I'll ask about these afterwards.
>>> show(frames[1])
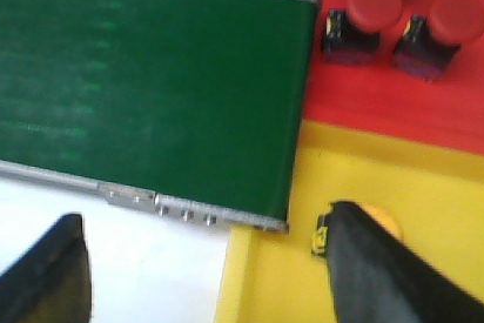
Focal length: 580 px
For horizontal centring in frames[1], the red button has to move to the left.
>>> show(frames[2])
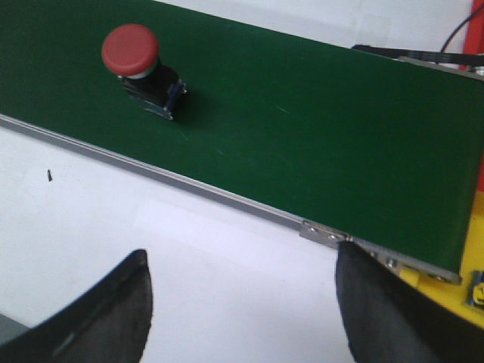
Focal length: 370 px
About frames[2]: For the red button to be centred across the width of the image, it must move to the right.
